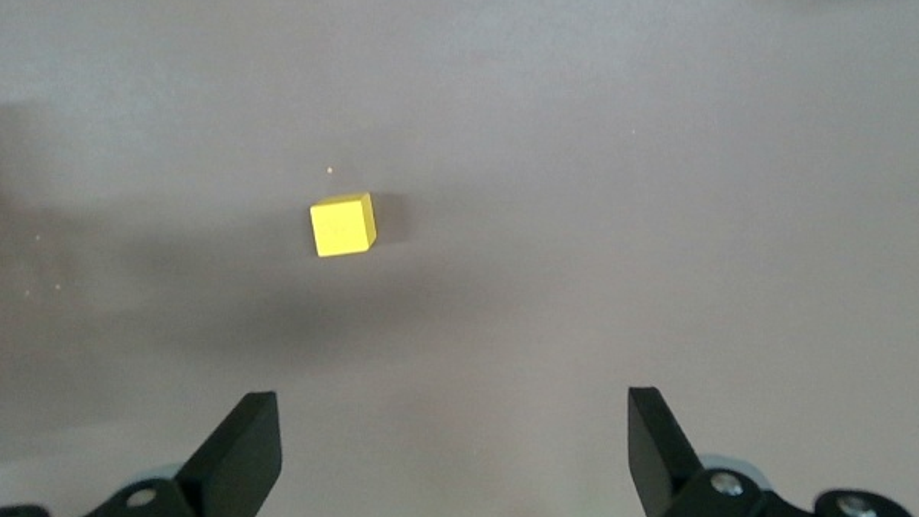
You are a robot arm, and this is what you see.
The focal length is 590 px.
[request] Ignoring left-right and up-down, how far ahead of the fingers along the tool axis is the yellow block located at x=344, y=228?
[reply] 39.0 centimeters.
[request] With respect to the gripper, is the yellow block located at x=344, y=228 located on the left or on the right?
[reply] Left.
